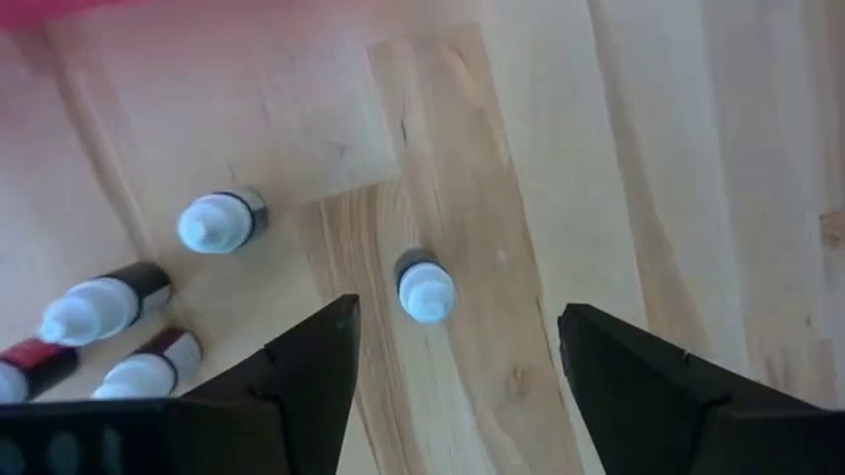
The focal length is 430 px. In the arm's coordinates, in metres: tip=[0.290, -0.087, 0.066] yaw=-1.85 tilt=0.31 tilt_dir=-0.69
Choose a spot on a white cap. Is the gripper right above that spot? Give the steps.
White cap: pixel (427, 285)
Spot straight below the gripper: (451, 301)
Gap right in the image ≈ -0.006 m
Gap up in the image ≈ 0.004 m
Image right, in the arm's axes = (cos(yaw), sin(yaw)) = (cos(-1.85), sin(-1.85)) = (-0.276, -0.961)
Image up, in the arm's axes = (-sin(yaw), cos(yaw)) = (0.961, -0.276)
Move = gap right × image right + gap up × image up = -0.006 × (-0.276, -0.961) + 0.004 × (0.961, -0.276) = (0.005, 0.005) m
New position = tip + move = (0.290, -0.087) + (0.005, 0.005) = (0.295, -0.082) m
Length of the move = √(0.005² + 0.005²) = 0.007 m
Lined up (within 0.02 m)? 0.007 < 0.02, so yes
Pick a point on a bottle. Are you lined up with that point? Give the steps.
Bottle: pixel (110, 301)
Spot straight below the gripper: (451, 301)
Gap right in the image ≈ -0.099 m
Gap up in the image ≈ 0.001 m
Image right, in the arm's axes = (cos(yaw), sin(yaw)) = (cos(-1.85), sin(-1.85)) = (-0.276, -0.961)
Image up, in the arm's axes = (-sin(yaw), cos(yaw)) = (0.961, -0.276)
Move = gap right × image right + gap up × image up = -0.099 × (-0.276, -0.961) + 0.001 × (0.961, -0.276) = (0.028, 0.095) m
New position = tip + move = (0.290, -0.087) + (0.028, 0.095) = (0.318, 0.008) m
Length of the move = √(0.028² + 0.095²) = 0.099 m
Lined up (within 0.02 m)? 0.099 ≥ 0.02, so no
